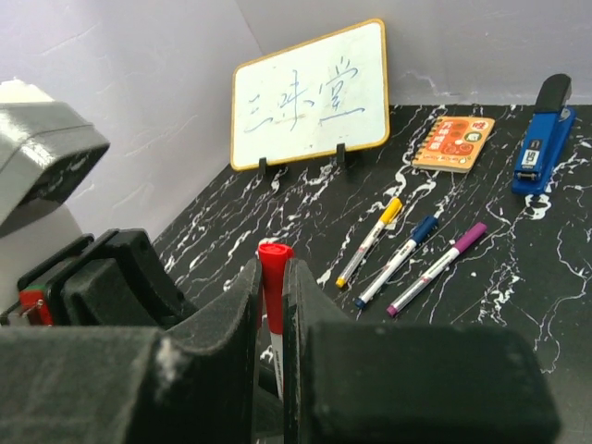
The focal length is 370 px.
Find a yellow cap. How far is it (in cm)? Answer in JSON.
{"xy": [395, 205], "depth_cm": 46.6}
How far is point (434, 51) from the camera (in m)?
0.556
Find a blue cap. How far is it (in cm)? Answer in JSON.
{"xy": [428, 224], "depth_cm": 42.3}
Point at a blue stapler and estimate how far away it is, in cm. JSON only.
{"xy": [551, 122], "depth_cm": 39.7}
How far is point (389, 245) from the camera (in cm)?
43.9
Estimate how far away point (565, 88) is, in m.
0.409
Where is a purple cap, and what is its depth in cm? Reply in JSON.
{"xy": [477, 230], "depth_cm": 38.7}
